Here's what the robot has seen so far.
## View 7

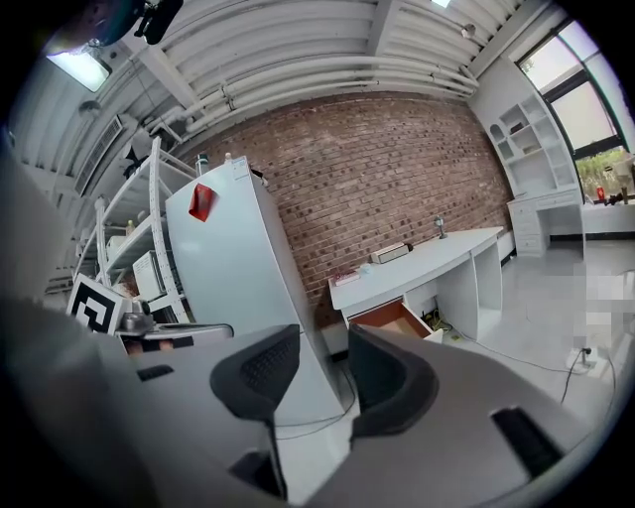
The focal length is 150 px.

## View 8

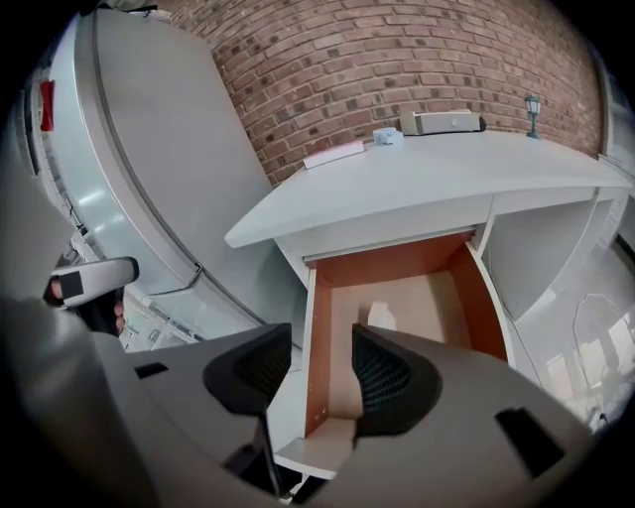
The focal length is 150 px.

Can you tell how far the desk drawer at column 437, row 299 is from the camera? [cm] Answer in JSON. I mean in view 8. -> {"value_cm": 24.7}
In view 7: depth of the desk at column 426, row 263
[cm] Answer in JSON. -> {"value_cm": 70.4}
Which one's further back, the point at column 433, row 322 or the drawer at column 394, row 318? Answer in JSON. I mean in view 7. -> {"value": "point at column 433, row 322"}
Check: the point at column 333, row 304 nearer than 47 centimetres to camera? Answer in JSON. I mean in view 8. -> {"value": true}
